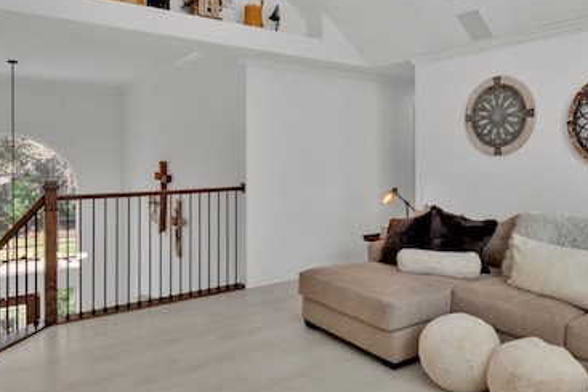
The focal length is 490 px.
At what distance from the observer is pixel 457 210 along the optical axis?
16.0 ft

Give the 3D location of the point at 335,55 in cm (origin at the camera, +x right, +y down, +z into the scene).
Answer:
(46, -152, 517)

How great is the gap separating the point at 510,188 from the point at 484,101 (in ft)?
2.79

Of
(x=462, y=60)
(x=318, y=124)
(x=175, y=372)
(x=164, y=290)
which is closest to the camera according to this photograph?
(x=175, y=372)

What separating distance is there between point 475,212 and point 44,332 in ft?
12.5

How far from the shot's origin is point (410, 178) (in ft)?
21.7

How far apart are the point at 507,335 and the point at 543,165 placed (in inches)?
66.9

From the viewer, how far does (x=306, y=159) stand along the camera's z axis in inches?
224

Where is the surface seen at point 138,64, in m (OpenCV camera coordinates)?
(-1.92, -1.66, 6.22)

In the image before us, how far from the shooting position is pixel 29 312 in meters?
8.28

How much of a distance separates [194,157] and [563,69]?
427 cm

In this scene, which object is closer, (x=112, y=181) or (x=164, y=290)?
(x=164, y=290)

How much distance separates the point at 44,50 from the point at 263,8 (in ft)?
8.27

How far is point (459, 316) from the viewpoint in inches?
119

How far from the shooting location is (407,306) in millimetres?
3233

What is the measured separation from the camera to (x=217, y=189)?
16.9 ft

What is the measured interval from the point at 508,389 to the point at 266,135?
3.57 metres

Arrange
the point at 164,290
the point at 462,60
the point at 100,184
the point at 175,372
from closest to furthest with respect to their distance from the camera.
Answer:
the point at 175,372, the point at 462,60, the point at 164,290, the point at 100,184

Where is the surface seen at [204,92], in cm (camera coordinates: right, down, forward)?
(-107, -128, 602)

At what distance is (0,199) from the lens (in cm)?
784

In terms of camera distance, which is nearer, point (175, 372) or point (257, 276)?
point (175, 372)

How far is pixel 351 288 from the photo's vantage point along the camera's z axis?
3516mm

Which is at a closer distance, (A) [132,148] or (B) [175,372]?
(B) [175,372]
